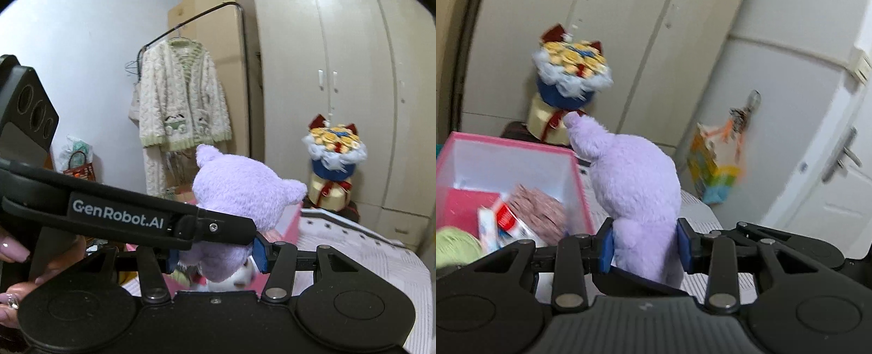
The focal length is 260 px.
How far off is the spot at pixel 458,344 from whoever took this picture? It's about 36 mm away.
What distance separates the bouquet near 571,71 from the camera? Roughly 685 mm.
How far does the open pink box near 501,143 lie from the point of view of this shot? It's 346 mm away.
